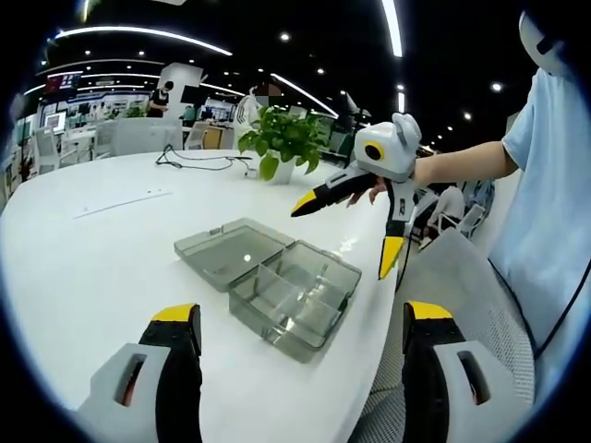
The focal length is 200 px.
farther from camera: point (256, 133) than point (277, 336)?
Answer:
Yes.
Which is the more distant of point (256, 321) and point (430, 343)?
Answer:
Point (256, 321).
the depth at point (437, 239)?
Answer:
Around 33.7cm.
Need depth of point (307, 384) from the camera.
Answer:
Around 14.3cm.
